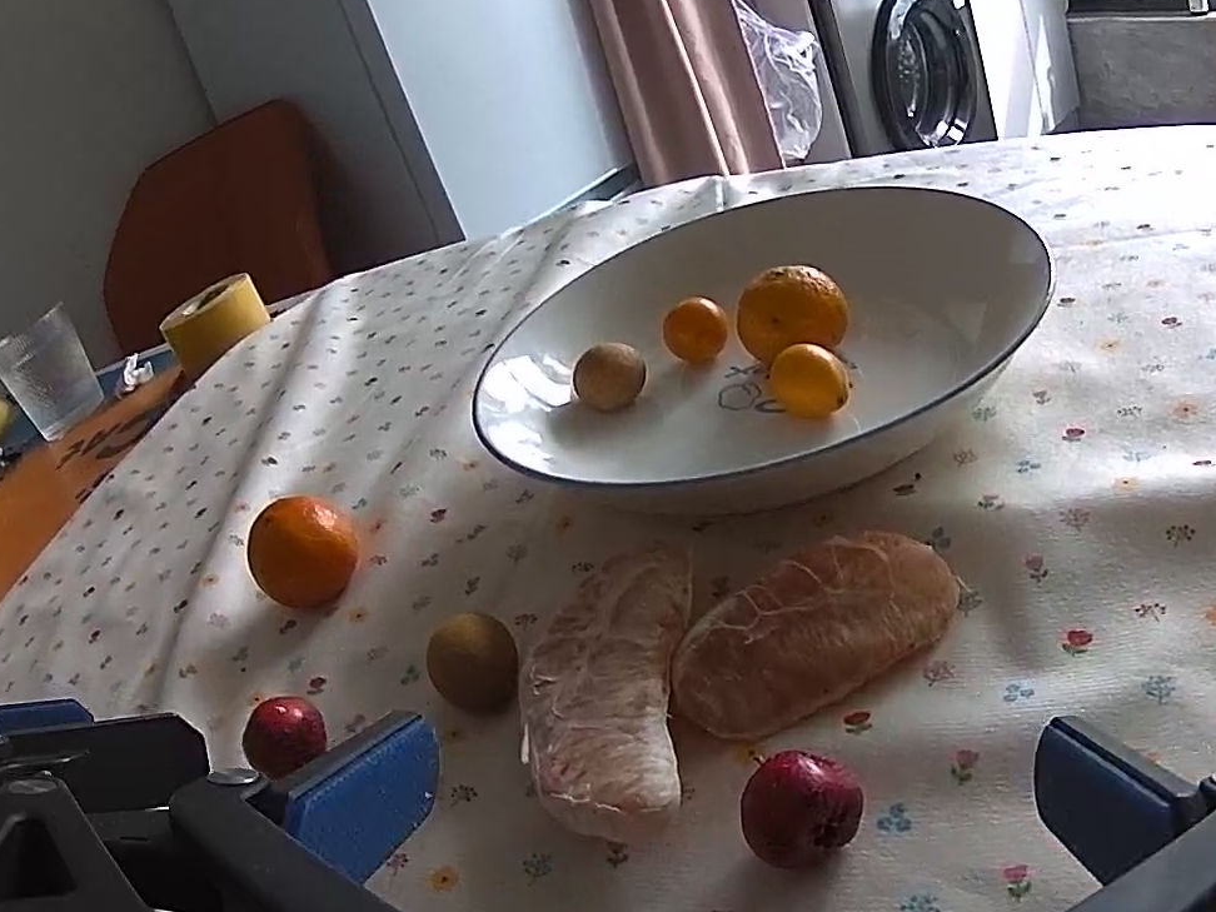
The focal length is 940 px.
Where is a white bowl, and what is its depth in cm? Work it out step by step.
Position in the image: (945, 278)
Opposite edges: (481, 440), (1049, 269)
Size in pixels = sqrt((1049 - 481)^2 + (440 - 269)^2) = 593 px
True size: about 19.6 cm
Distance = focal length * true size / size in pixels = 940 * 19.6 / 593 = 31.1 cm
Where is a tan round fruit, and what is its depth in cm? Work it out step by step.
Position in the image: (472, 656)
Opposite edges: (472, 612), (472, 712)
Size in pixels = 712 - 612 = 100 px
True size: about 2.8 cm
Distance = focal length * true size / size in pixels = 940 * 2.8 / 100 = 26.3 cm
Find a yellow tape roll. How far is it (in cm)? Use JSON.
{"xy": [229, 312], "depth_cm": 59.6}
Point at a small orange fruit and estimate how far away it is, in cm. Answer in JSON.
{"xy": [299, 543], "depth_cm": 30.5}
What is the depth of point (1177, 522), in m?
0.228
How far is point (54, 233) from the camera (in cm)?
110.3
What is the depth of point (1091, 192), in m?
0.420
